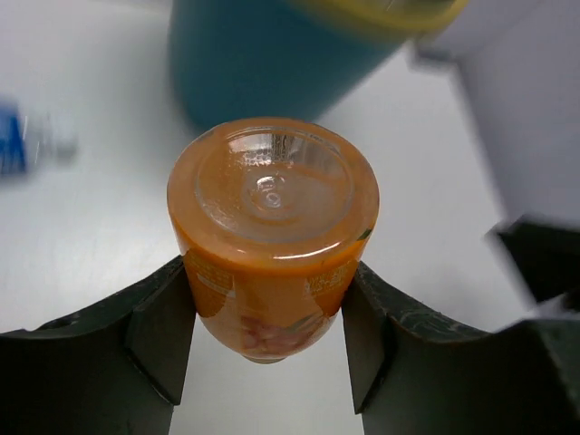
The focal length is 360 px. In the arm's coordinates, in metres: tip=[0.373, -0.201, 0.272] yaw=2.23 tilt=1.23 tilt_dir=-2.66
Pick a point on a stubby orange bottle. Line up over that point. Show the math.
Stubby orange bottle: pixel (272, 217)
Going straight down, the gripper lands at: (270, 260)
Offset right in the picture ≈ -0.025 m
Offset up in the picture ≈ -0.001 m
Picture right, in the arm's axes = (cos(yaw), sin(yaw)) = (cos(2.23), sin(2.23)) = (-0.612, 0.790)
Picture up, in the arm's axes = (-sin(yaw), cos(yaw)) = (-0.790, -0.612)
Move = offset right × picture right + offset up × picture up = -0.025 × (-0.612, 0.790) + (-0.001) × (-0.790, -0.612) = (0.016, -0.019) m
Target = tip + move = (0.373, -0.201) + (0.016, -0.019) = (0.389, -0.220) m
Length of the move = √(0.016² + (-0.019)²) = 0.025 m
Already lined up (within 0.02 m)? 0.025 ≥ 0.02, so no
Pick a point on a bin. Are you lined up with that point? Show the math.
Bin: pixel (263, 63)
Going straight down, the gripper lands at: (270, 260)
Offset right in the picture ≈ 0.034 m
Offset up in the picture ≈ 0.195 m
Picture right, in the arm's axes = (cos(yaw), sin(yaw)) = (cos(2.23), sin(2.23)) = (-0.612, 0.790)
Picture up, in the arm's axes = (-sin(yaw), cos(yaw)) = (-0.790, -0.612)
Move = offset right × picture right + offset up × picture up = 0.034 × (-0.612, 0.790) + 0.195 × (-0.790, -0.612) = (-0.175, -0.092) m
Target = tip + move = (0.373, -0.201) + (-0.175, -0.092) = (0.198, -0.293) m
Length of the move = √((-0.175)² + (-0.092)²) = 0.198 m
Lined up (within 0.02 m)? 0.198 ≥ 0.02, so no
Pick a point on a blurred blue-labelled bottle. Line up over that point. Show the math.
Blurred blue-labelled bottle: pixel (14, 149)
Going straight down, the gripper lands at: (270, 260)
Offset right in the picture ≈ -0.157 m
Offset up in the picture ≈ 0.129 m
Picture right, in the arm's axes = (cos(yaw), sin(yaw)) = (cos(2.23), sin(2.23)) = (-0.612, 0.790)
Picture up, in the arm's axes = (-sin(yaw), cos(yaw)) = (-0.790, -0.612)
Move = offset right × picture right + offset up × picture up = -0.157 × (-0.612, 0.790) + 0.129 × (-0.790, -0.612) = (-0.006, -0.203) m
Target = tip + move = (0.373, -0.201) + (-0.006, -0.203) = (0.367, -0.404) m
Length of the move = √((-0.006)² + (-0.203)²) = 0.203 m
Already lined up (within 0.02 m)? 0.203 ≥ 0.02, so no
